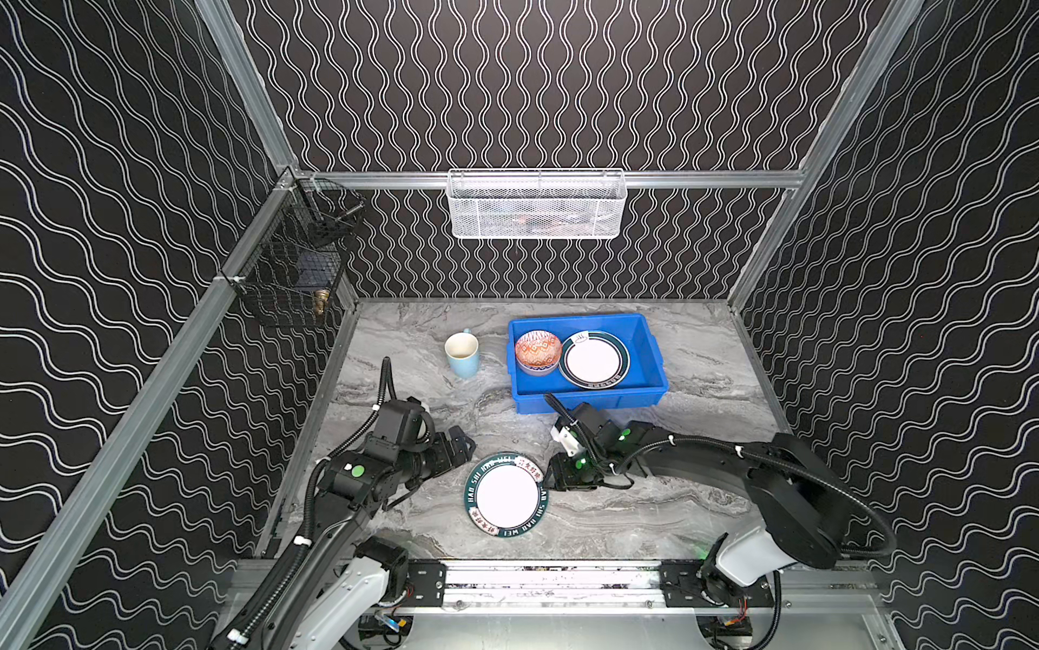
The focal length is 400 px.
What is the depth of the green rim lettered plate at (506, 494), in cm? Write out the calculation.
Edges: (487, 456), (526, 533)
Real size ≈ 17.8 cm
Size in pixels = sqrt((526 - 487)^2 + (533 - 456)^2) = 86 px
Distance from the camera = focal length * real size / size in pixels = 400 * 17.8 / 86 = 82.8 cm
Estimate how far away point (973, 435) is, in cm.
58.3
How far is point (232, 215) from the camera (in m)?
0.770
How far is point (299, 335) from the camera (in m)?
1.004
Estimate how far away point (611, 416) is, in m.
0.979
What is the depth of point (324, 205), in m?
1.008
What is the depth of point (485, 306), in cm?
121.3
